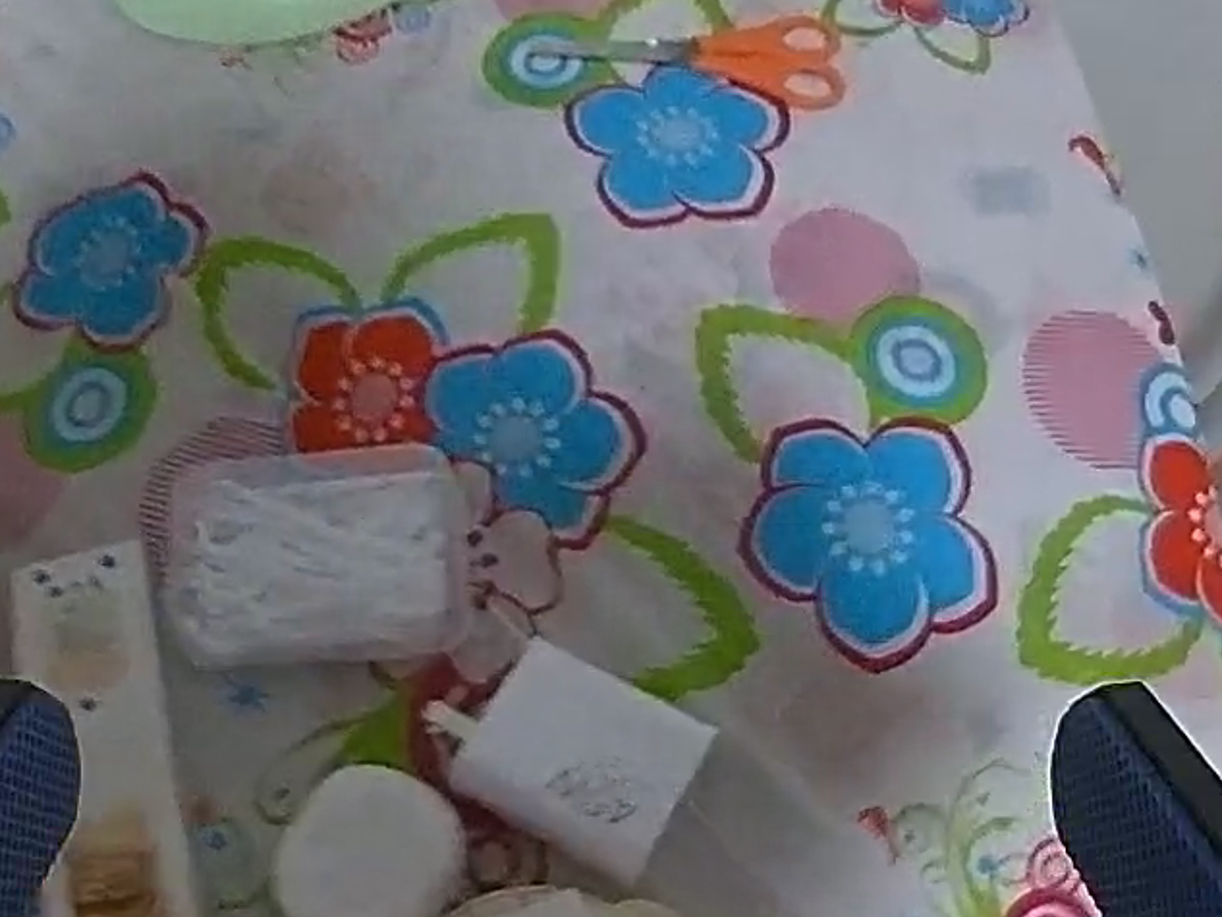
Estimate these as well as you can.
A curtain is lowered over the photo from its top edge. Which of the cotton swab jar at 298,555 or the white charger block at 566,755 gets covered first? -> the cotton swab jar
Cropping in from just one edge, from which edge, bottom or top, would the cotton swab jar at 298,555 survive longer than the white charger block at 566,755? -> bottom
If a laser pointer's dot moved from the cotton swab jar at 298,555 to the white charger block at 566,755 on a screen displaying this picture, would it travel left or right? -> right
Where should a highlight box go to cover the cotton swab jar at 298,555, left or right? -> left
